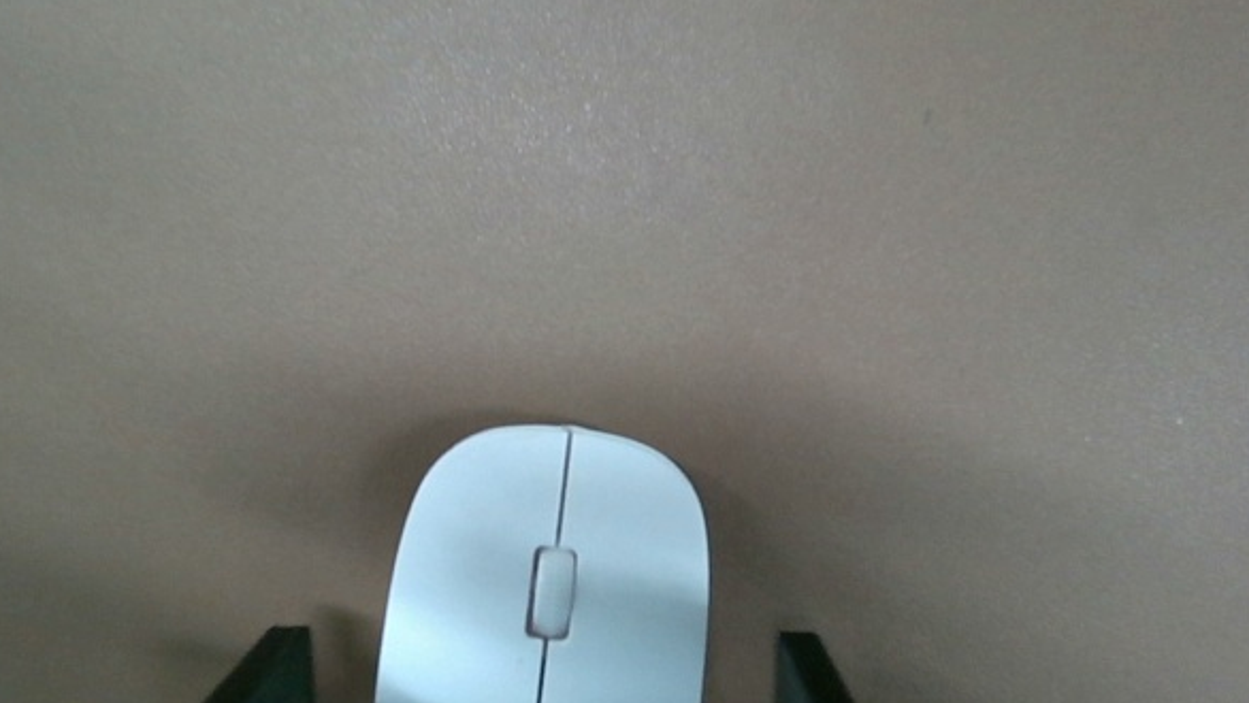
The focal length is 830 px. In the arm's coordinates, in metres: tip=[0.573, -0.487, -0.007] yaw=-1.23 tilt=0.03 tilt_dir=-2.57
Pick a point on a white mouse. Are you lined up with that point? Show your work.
White mouse: at (542, 655)
Spot straight below the gripper: (545, 653)
Offset right in the picture ~ 0.001 m
Offset up in the picture ~ 0.011 m
Picture right, in the arm's axes = (cos(yaw), sin(yaw)) = (cos(-1.23), sin(-1.23)) = (0.334, -0.942)
Picture up, in the arm's axes = (-sin(yaw), cos(yaw)) = (0.942, 0.334)
Move = offset right * picture right + offset up * picture up = 0.001 * (0.334, -0.942) + 0.011 * (0.942, 0.334) = (0.011, 0.003) m
Target = tip + move = (0.573, -0.487) + (0.011, 0.003) = (0.584, -0.484) m
Length of the move = sqrt(0.011**2 + 0.003**2) = 0.011 m
Lined up (within 0.02 m)? 0.011 < 0.02, so yes
